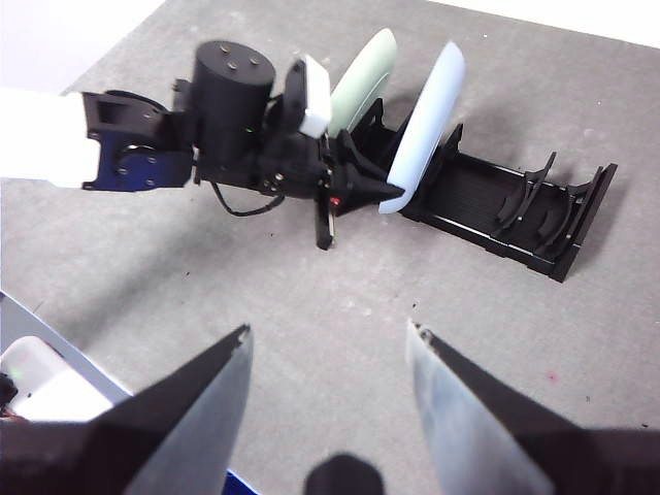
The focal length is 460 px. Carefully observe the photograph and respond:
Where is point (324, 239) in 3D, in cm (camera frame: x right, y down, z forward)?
(-1.4, -0.6, 44.8)

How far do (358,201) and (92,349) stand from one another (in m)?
0.389

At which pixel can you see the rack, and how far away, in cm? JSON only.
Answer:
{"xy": [516, 211], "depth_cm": 56.0}

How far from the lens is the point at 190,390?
89 mm

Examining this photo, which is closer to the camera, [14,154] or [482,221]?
[14,154]

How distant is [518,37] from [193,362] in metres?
0.795

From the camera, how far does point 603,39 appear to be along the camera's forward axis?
70.5 centimetres

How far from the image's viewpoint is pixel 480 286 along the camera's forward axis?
543mm

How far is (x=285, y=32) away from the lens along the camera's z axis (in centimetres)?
84.7

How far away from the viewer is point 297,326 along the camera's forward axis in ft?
1.819

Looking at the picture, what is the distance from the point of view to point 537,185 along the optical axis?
21.75 inches

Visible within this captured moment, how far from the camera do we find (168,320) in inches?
23.10

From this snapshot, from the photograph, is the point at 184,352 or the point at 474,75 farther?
the point at 474,75

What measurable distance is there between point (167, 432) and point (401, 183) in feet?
1.352

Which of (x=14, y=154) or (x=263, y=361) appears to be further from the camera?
(x=263, y=361)

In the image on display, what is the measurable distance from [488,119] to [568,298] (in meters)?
0.286

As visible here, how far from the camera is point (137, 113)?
0.364 meters

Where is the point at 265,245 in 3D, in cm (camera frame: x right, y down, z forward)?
(-9.7, 0.0, 62.0)
